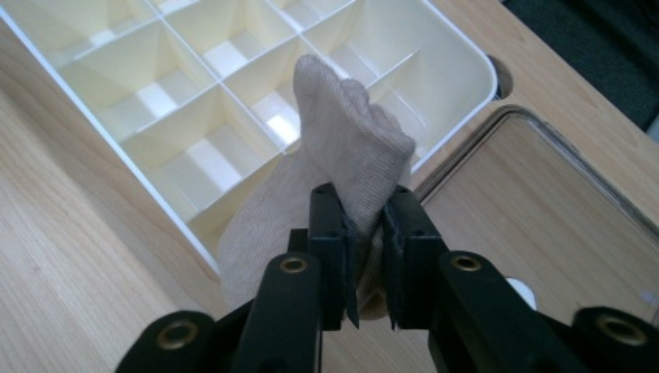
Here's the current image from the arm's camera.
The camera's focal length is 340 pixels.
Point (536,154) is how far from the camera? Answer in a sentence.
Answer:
Point (536,154) lies at roughly 0.285 meters from the camera.
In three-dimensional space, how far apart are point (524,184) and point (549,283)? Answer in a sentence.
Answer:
distance from point (524,184) to point (549,283) is roughly 0.078 meters
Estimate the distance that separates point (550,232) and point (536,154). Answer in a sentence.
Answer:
Measured in 3D, the distance from point (550,232) to point (536,154) is 0.067 meters.
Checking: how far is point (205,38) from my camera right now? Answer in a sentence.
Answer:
Relative to the camera, point (205,38) sits at a depth of 0.249 meters.
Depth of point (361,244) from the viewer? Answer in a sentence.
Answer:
The distance between the lens and point (361,244) is 0.091 meters.
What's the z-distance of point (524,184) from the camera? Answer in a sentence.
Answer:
In camera coordinates, point (524,184) has a depth of 0.273 meters.
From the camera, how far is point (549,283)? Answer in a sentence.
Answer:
Point (549,283) lies at roughly 0.249 meters from the camera.
